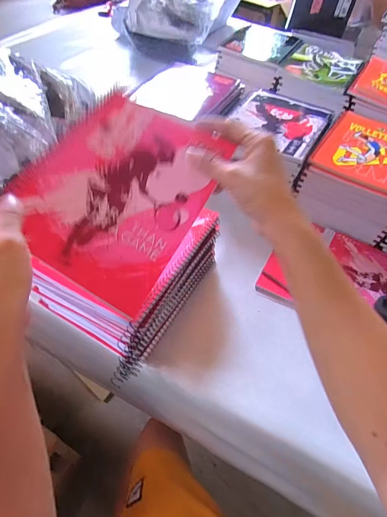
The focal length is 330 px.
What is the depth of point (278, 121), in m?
0.578
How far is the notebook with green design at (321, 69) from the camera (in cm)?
75.8
